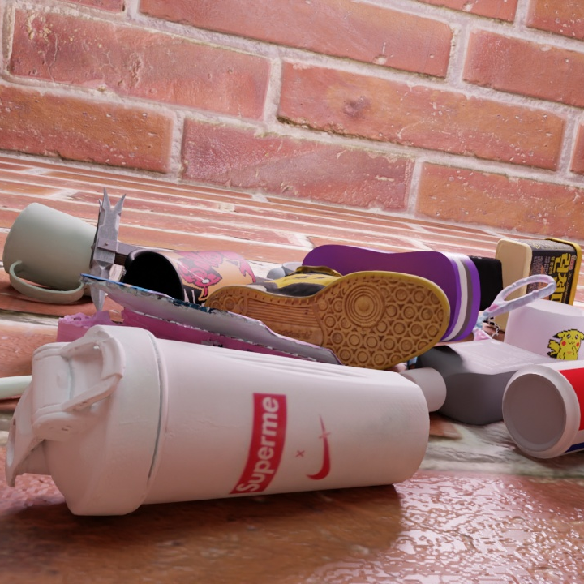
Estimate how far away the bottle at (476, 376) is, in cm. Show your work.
Edges: (419, 367), (545, 356)
Real size parallel to the image plane ≈ 11.0 cm
Size in the image = √((545 − 419)² + (367 − 356)²) = 126 px
Focal length ≈ 740 px
Depth = focal length × real size / size in the image = 740 × 11.0 / 126 = 64.6 cm
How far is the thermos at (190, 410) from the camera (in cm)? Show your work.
Edges: (11, 420), (428, 420)
Real size parallel to the image plane ≈ 23.3 cm
Size in the image = 428 − 11 = 417 px
Depth = focal length × real size / size in the image = 740 × 23.3 / 417 = 41.3 cm
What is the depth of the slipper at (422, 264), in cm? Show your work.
Edges: (313, 248), (470, 335)
Real size parallel to the image plane ≈ 18.3 cm
Size in the image = √((470 − 313)² + (335 − 248)²) = 179 px
Depth = focal length × real size / size in the image = 740 × 18.3 / 179 = 75.7 cm
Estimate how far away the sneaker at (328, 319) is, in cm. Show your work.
Edges: (204, 304), (449, 304)
Real size parallel to the image plane ≈ 22.4 cm
Size in the image = 449 − 204 = 245 px
Depth = focal length × real size / size in the image = 740 × 22.4 / 245 = 67.7 cm
